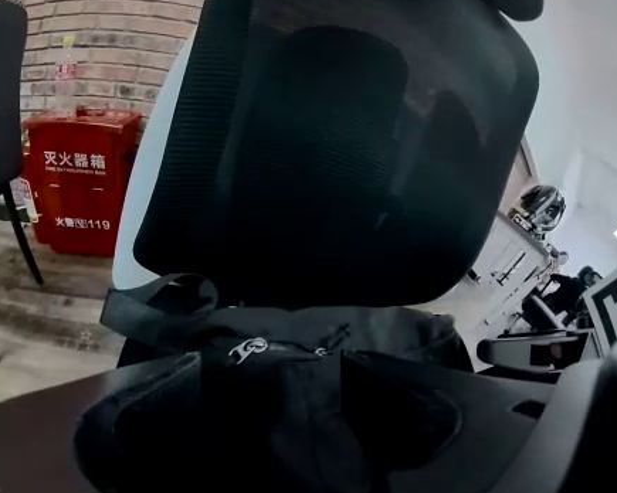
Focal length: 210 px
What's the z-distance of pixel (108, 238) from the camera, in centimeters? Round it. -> The distance from the camera to pixel (108, 238) is 57 centimeters.
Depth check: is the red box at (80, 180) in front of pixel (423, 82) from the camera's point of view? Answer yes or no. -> no
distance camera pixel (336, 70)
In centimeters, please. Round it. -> Seen from the camera, pixel (336, 70) lies at a depth of 16 centimeters.
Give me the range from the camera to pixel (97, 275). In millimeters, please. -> The distance between the lens and pixel (97, 275) is 537 millimeters.
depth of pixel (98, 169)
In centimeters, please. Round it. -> In this image, the depth of pixel (98, 169) is roughly 43 centimeters.
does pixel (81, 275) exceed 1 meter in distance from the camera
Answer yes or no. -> no
